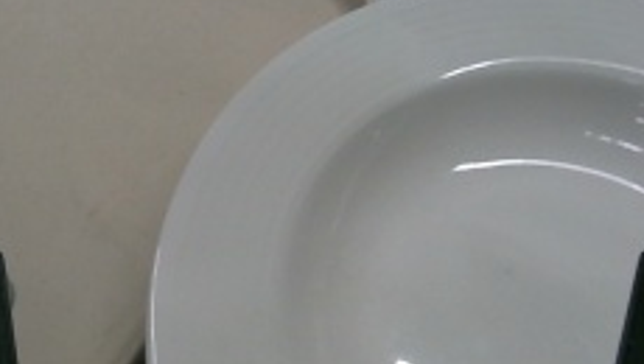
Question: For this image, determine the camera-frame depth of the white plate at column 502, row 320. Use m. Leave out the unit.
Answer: 0.163

